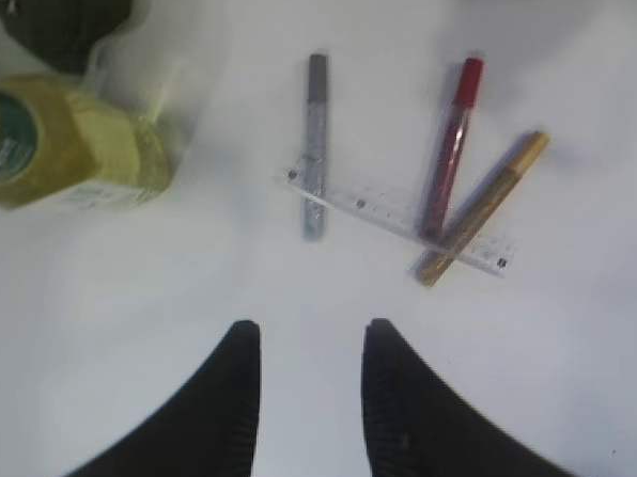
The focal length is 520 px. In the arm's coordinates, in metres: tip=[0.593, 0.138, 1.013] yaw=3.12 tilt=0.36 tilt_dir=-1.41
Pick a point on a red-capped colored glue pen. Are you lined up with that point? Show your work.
Red-capped colored glue pen: pixel (469, 81)
Where the gripper would land: (329, 264)
Gap right in the image ≈ 0.092 m
Gap up in the image ≈ 0.126 m
Image right, in the arm's axes = (cos(yaw), sin(yaw)) = (cos(3.12), sin(3.12)) = (-1.000, 0.022)
Image up, in the arm's axes = (-sin(yaw), cos(yaw)) = (-0.022, -1.000)
Move = gap right × image right + gap up × image up = 0.092 × (-1.000, 0.022) + 0.126 × (-0.022, -1.000) = (-0.095, -0.124) m
New position = tip + move = (0.593, 0.138) + (-0.095, -0.124) = (0.498, 0.014) m
Length of the move = √((-0.095)² + (-0.124)²) = 0.156 m
Lined up (within 0.02 m)? 0.156 ≥ 0.02, so no
